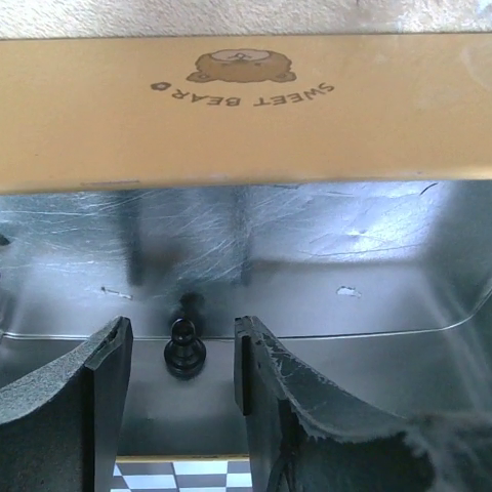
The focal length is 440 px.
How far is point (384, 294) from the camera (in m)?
0.150
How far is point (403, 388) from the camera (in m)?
0.155
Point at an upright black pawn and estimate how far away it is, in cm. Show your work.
Location: (186, 347)
Edges: (176, 377), (194, 327)
Size in pixels = √((194 - 176)² + (377 - 327)²) = 53 px
Actual size ≈ 1.9 cm
Depth = focal length · actual size / size in pixels = 440 · 1.9 / 53 = 15.8 cm
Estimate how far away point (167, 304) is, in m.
0.153
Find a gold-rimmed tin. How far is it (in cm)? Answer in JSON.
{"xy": [77, 113], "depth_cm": 7.0}
